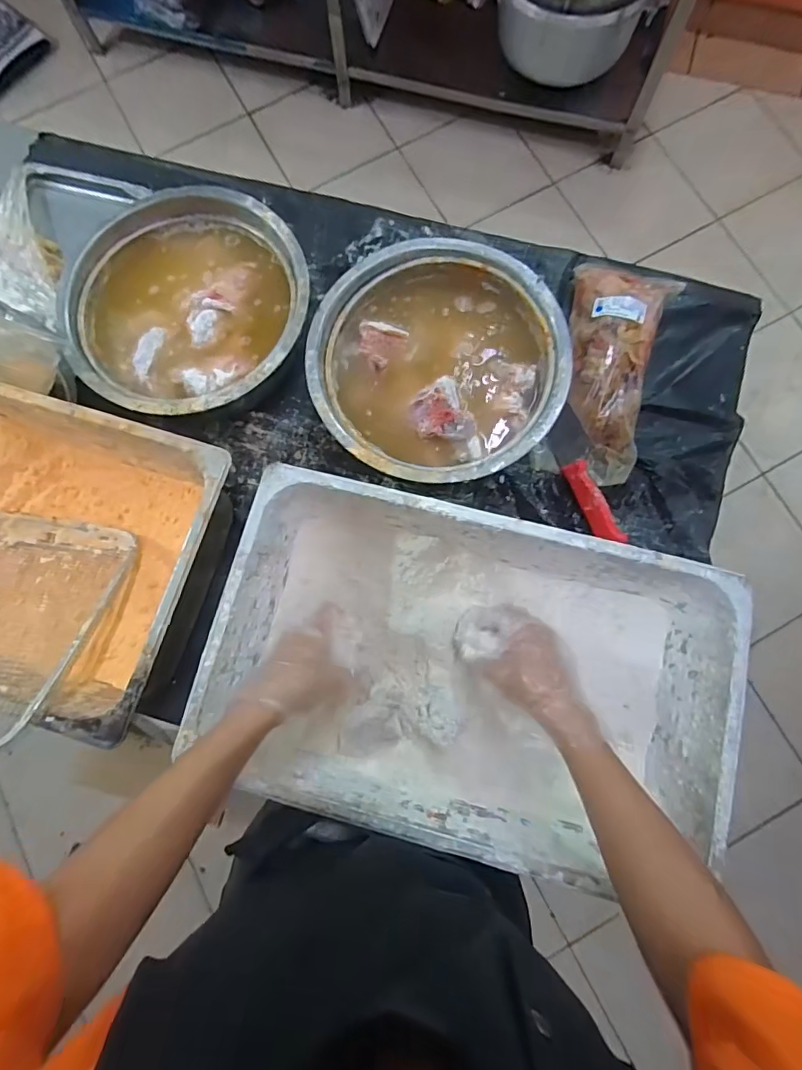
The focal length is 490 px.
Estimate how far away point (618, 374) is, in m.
0.638
